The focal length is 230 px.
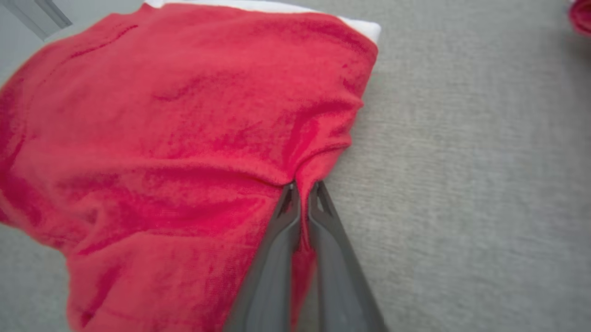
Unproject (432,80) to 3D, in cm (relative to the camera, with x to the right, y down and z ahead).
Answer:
(8.5, -5.4, 14.0)

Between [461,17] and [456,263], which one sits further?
[461,17]

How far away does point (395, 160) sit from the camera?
11.6cm

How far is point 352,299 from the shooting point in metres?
0.06

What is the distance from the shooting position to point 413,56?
156 millimetres

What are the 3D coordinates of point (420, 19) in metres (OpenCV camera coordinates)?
(0.102, -0.121, 0.181)

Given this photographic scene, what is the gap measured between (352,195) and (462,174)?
0.174ft

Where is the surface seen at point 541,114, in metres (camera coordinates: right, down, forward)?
(0.132, -0.028, 0.116)

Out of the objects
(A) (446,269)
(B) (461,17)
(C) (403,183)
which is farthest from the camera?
(B) (461,17)

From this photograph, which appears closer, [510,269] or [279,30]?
[510,269]

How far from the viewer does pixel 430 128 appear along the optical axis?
12.2cm

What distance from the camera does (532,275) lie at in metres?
0.08

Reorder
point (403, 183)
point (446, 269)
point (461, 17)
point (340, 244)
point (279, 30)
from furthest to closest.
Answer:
1. point (461, 17)
2. point (279, 30)
3. point (403, 183)
4. point (446, 269)
5. point (340, 244)

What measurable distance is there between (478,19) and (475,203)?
6.40 inches

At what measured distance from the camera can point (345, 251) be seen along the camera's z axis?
0.220ft

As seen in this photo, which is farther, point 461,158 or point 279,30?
point 279,30

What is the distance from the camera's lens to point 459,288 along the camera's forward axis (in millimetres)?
85

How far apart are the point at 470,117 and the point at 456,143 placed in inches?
0.80

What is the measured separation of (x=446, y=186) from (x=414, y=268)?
0.136 ft

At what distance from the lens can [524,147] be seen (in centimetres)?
10.8

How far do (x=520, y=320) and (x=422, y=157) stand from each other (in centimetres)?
7.3

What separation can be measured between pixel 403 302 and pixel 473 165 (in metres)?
0.07

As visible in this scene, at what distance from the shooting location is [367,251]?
9.7cm
